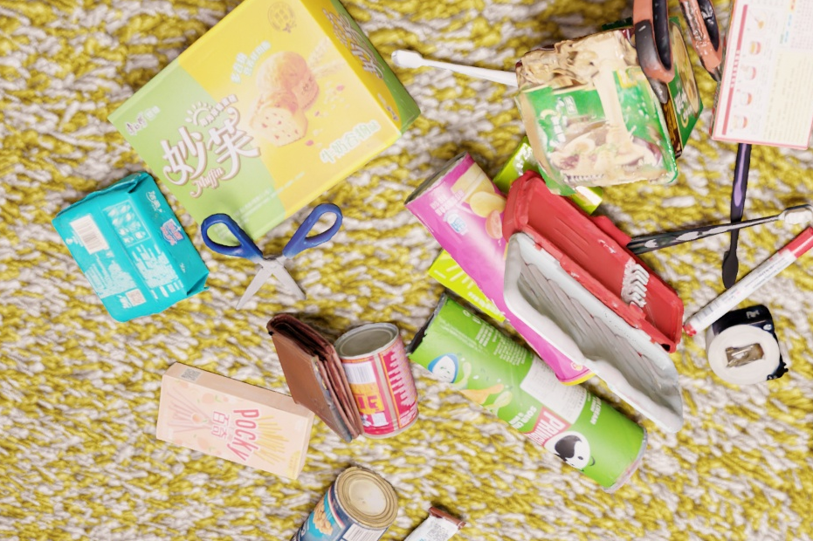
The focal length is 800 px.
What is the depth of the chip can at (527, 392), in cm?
75.2
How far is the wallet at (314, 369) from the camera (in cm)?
76.2
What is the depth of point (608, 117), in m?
0.557
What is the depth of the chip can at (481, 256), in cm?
67.6
